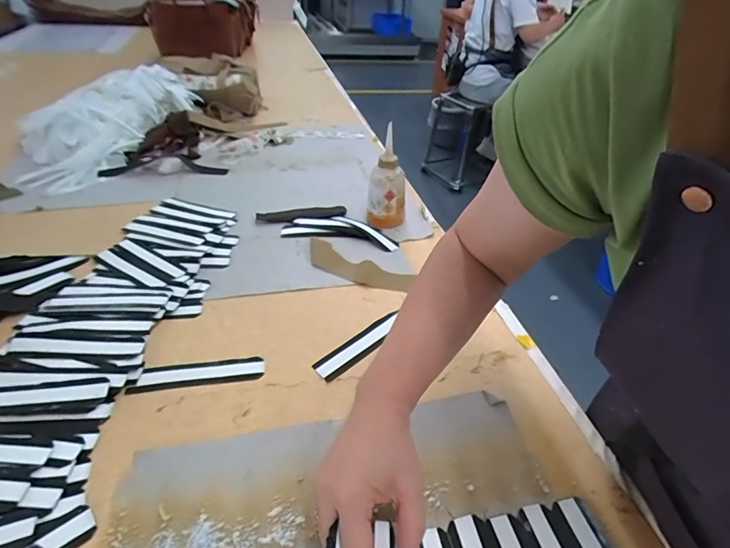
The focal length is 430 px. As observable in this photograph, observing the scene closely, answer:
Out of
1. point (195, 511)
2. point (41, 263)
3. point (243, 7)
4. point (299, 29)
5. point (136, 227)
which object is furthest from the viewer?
point (299, 29)

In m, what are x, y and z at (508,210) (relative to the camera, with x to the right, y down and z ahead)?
(0.113, -0.050, 0.340)

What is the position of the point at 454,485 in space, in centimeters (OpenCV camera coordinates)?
(8.0, 19.0, 38.7)

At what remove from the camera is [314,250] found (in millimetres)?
657

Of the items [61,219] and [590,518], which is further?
[61,219]

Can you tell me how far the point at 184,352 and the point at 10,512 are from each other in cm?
19.1

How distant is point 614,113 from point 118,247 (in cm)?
64.2

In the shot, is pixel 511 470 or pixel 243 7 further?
pixel 243 7

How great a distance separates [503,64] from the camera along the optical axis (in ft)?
6.679

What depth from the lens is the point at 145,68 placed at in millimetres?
949

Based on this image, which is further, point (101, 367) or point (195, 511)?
point (101, 367)

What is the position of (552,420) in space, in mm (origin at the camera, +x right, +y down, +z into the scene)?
(192, 149, 441)

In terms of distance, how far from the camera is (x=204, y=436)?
1.364ft

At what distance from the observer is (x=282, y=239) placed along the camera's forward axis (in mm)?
685

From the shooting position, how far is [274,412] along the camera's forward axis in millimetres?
440

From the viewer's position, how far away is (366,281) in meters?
0.606

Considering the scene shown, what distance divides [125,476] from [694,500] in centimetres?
45.1

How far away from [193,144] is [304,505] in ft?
2.555

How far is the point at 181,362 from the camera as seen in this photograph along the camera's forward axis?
0.477 meters

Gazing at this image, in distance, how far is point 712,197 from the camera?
0.178 metres

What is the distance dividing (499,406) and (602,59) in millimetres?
341

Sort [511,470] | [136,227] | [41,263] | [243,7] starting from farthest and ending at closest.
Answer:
[243,7]
[136,227]
[41,263]
[511,470]

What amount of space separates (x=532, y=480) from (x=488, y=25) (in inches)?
81.54
